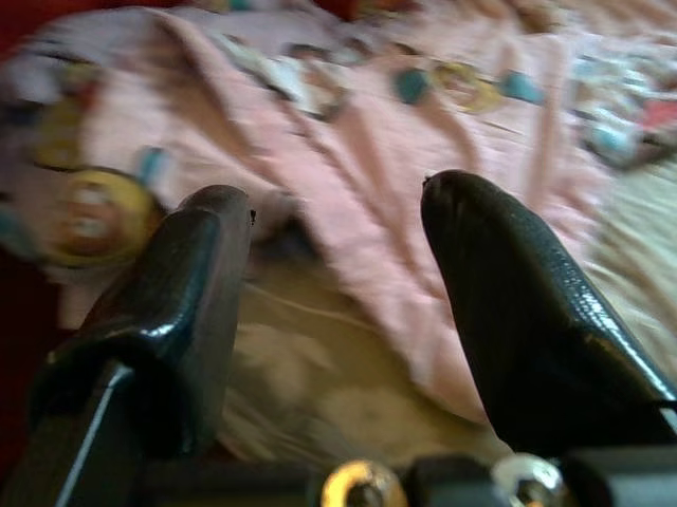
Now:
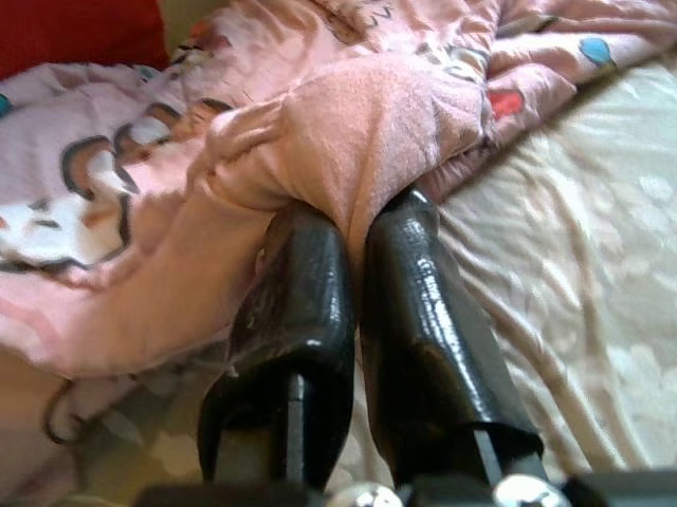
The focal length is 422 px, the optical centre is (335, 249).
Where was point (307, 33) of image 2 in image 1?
[494, 20]
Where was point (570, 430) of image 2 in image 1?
out of view
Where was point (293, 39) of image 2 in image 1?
[483, 22]
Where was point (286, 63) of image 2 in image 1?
[474, 37]
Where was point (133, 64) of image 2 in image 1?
[331, 12]
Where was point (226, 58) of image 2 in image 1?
[418, 20]
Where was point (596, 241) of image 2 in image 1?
out of view
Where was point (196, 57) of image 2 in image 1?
[393, 14]
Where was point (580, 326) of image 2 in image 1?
out of view
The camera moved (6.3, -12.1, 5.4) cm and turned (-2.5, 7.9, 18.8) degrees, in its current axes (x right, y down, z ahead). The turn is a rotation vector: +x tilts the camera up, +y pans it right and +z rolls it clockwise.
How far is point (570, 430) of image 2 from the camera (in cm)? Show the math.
Same point in image 1: out of view, so can't triangulate
Depth ≈ 26.1 cm
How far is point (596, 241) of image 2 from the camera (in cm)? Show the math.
Same point in image 1: out of view, so can't triangulate
Depth ≈ 35.8 cm
